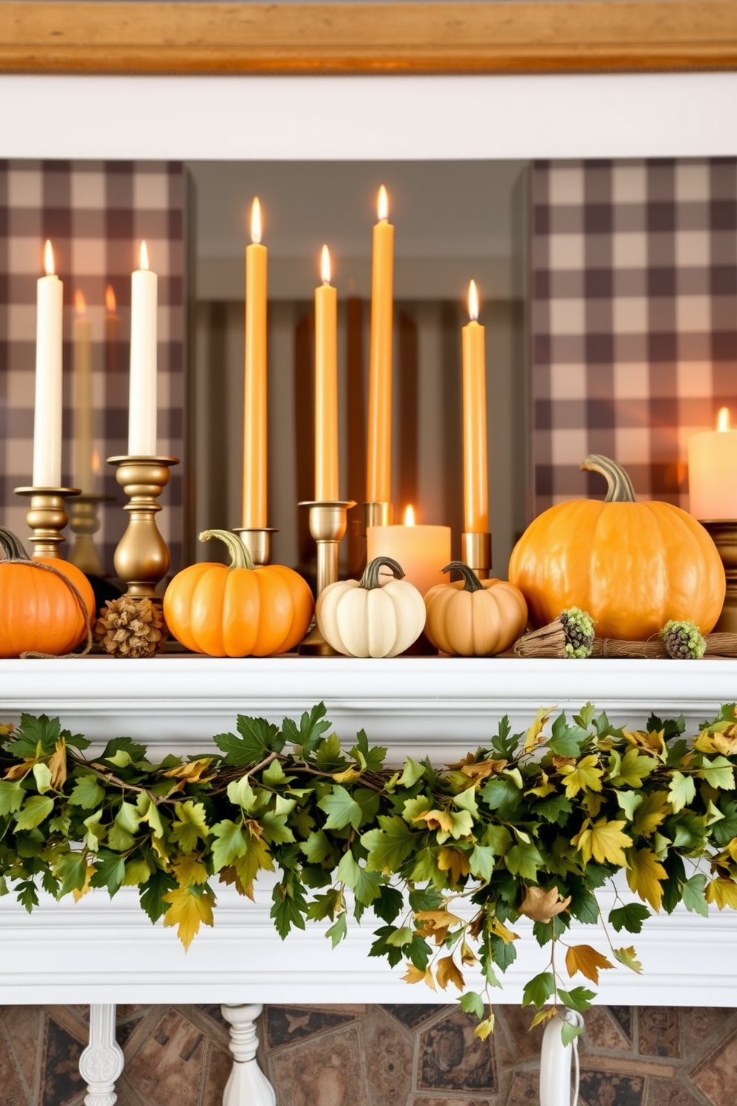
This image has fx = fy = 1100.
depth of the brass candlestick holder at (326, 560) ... 90.4 centimetres
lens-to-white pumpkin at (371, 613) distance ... 81.2 centimetres
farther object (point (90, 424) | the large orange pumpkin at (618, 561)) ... point (90, 424)
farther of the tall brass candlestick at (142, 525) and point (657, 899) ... the tall brass candlestick at (142, 525)
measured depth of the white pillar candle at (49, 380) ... 92.6 centimetres
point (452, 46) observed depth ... 101.4 centimetres
